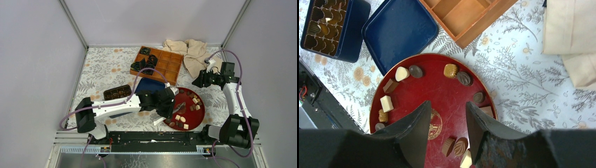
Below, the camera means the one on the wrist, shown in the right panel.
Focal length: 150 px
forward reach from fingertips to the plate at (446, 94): 10.9 centimeters
